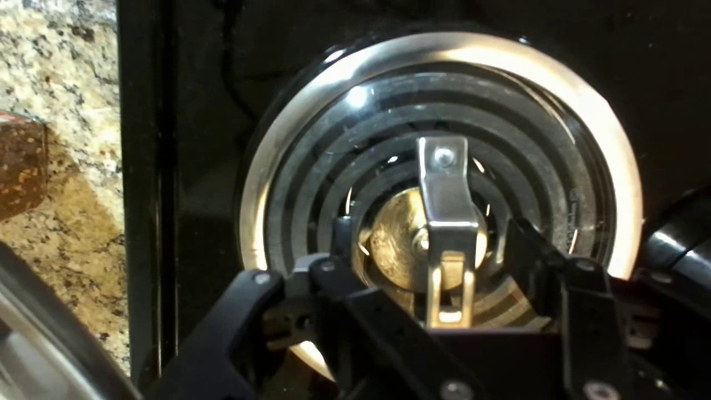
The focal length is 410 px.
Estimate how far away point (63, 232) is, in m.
0.262
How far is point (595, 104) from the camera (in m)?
0.165
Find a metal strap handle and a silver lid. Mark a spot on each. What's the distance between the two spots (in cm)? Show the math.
Metal strap handle: at (446, 206), depth ≈ 15.2 cm
Silver lid: at (438, 48), depth ≈ 16.0 cm
Offset across the image ≈ 6.2 cm
Depth offset = 16.0 - 15.2 = 0.8 cm
Distance = sqrt(offset across the image^2 + depth offset^2) = sqrt(6.2^2 + 0.8^2) = 6.3 cm
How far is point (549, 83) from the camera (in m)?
0.163
